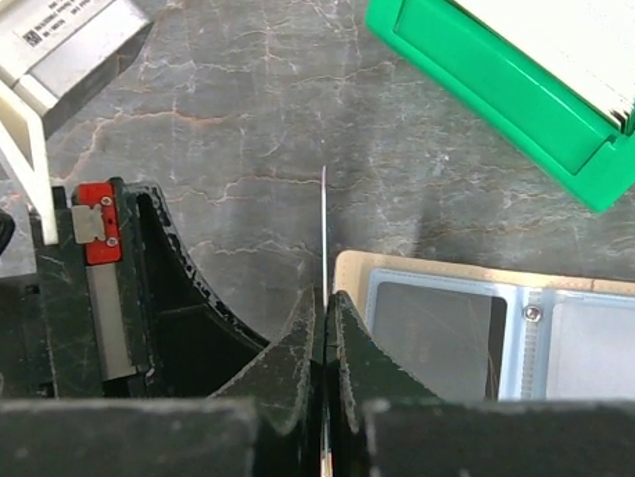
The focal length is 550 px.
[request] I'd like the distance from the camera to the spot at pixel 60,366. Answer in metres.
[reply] 0.126 metres.
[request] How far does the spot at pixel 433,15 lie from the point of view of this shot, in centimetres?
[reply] 19.7 centimetres.
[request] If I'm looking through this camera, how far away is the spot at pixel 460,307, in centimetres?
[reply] 22.3 centimetres.
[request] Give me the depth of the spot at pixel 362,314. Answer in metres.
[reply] 0.238 metres.
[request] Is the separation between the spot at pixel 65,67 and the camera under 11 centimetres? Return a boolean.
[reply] False
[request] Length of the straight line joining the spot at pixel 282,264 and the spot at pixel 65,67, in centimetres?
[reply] 13.8 centimetres.
